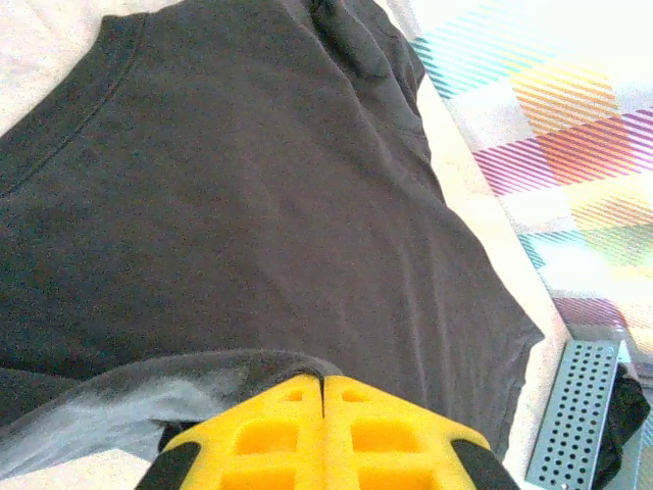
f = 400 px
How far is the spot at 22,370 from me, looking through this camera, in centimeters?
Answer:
It's roughly 20.9 cm from the lens.
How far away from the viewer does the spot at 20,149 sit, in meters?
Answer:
Somewhere near 0.225 m.
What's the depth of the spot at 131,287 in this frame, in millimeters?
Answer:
259 mm.
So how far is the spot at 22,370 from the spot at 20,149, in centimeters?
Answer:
About 12.2 cm, straight-line.
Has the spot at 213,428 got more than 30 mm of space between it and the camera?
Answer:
yes
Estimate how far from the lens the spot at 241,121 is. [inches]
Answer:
Close to 12.5 in.
